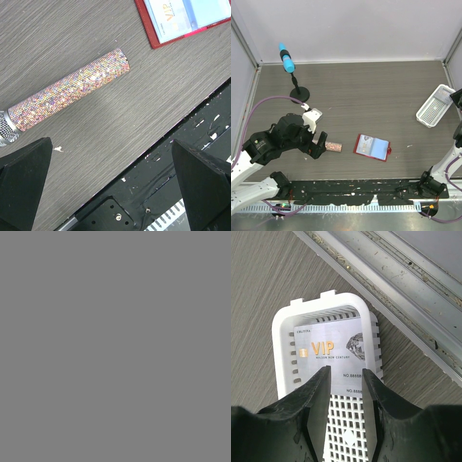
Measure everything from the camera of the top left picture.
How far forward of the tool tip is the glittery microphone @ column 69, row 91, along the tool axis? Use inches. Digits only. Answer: 5.2
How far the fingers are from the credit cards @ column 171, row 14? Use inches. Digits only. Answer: 10.9
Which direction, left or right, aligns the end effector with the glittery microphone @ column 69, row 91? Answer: left
